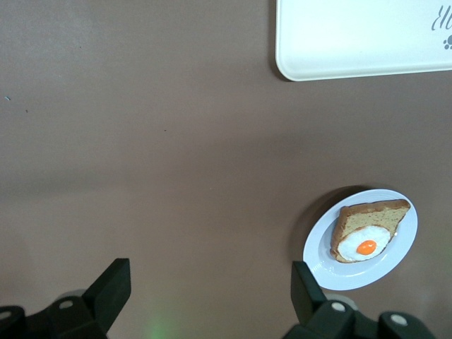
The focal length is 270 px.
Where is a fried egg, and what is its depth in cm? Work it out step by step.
Location: (366, 241)
Endpoints: (341, 255), (388, 231)
Size in the image = sqrt((388 - 341)^2 + (255 - 231)^2) = 53 px
Physical size: about 9.0 cm
Depth = focal length * physical size / size in the image = 270 * 9.0 / 53 = 45.8 cm
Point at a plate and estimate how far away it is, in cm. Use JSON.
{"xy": [335, 275], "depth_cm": 51.4}
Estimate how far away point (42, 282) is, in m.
0.439
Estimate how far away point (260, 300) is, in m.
0.543
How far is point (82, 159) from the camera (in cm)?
37.4
